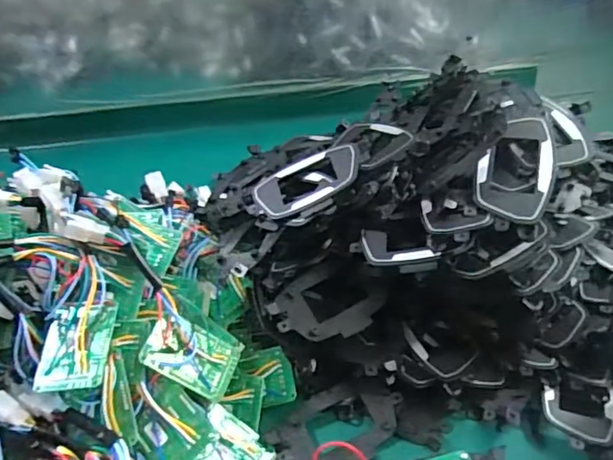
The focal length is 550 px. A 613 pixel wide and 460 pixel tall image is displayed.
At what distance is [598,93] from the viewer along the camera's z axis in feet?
3.17

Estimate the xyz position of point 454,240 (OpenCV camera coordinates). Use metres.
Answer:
(0.115, 0.008, 0.420)

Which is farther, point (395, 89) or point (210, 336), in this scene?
point (395, 89)

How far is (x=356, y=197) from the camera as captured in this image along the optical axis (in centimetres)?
47.4

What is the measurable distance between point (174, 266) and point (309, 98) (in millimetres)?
484

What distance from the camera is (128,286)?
1.547 ft

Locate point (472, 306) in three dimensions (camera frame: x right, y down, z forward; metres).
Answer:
(0.152, 0.070, 0.495)

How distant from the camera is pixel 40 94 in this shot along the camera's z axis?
120.0 centimetres

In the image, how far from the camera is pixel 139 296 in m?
0.47

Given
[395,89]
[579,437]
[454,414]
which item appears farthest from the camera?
[395,89]

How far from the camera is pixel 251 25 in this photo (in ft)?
4.03

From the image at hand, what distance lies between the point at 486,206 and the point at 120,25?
3.709 ft

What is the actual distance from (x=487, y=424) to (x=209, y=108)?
2.192 ft

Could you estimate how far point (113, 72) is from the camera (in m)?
1.21

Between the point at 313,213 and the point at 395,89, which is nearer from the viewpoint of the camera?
the point at 313,213

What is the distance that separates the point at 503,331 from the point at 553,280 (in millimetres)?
80

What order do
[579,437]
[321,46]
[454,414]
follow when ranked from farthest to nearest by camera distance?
[321,46] → [454,414] → [579,437]

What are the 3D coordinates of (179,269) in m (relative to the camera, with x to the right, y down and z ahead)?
(-0.121, 0.038, 0.538)

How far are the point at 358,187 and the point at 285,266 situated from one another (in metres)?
0.10

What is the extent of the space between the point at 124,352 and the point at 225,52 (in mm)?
923

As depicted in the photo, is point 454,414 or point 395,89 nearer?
point 454,414

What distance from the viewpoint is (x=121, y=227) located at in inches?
18.54

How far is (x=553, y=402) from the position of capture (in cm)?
45.5
